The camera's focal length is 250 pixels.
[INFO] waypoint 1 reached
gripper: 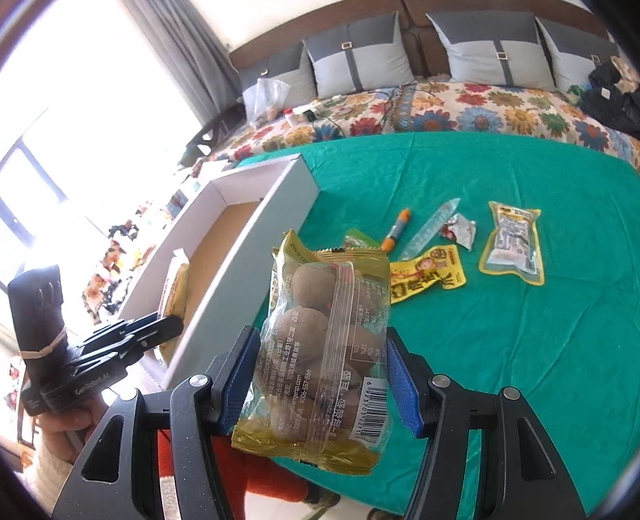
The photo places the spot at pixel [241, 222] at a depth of 58 cm.
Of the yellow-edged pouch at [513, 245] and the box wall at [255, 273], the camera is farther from the box wall.
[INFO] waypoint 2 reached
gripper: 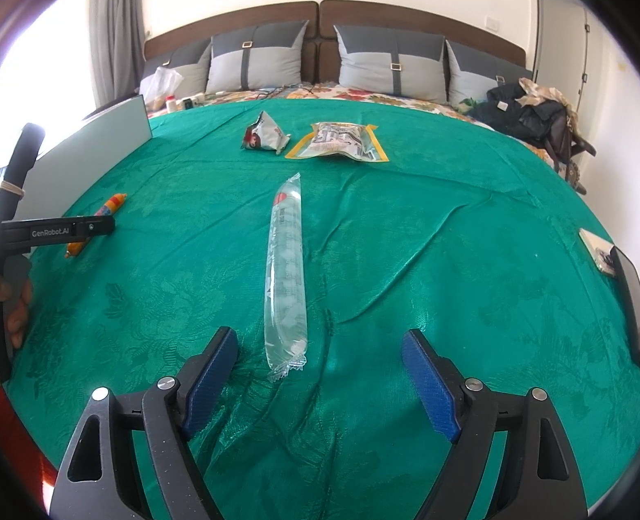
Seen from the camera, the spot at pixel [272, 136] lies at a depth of 26 cm.
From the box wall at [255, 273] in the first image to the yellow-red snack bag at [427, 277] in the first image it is 26 cm.
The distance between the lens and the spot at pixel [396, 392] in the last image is 10 cm.
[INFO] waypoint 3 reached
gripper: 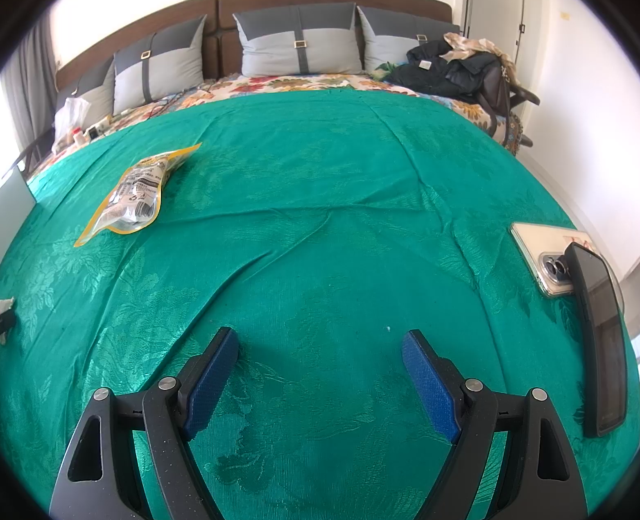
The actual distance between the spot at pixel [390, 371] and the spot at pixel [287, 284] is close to 7 cm.
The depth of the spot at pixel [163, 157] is 20 cm.
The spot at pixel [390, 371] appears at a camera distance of 11 cm.
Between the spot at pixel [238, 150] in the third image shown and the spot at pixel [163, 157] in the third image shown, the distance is 8 cm.
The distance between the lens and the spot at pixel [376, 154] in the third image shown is 24 cm.
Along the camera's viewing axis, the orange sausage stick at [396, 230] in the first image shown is 37 cm out.
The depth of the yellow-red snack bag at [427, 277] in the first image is 30 cm.
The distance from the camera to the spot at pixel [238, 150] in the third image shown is 25 cm.
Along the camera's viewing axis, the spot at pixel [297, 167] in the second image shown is 24 cm out.
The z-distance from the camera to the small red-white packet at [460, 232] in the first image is 30 cm.
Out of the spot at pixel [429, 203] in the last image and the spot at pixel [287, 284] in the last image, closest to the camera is the spot at pixel [287, 284] in the last image.
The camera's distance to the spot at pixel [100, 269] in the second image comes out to 15 cm.
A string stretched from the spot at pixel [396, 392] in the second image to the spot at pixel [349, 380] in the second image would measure 2 cm.
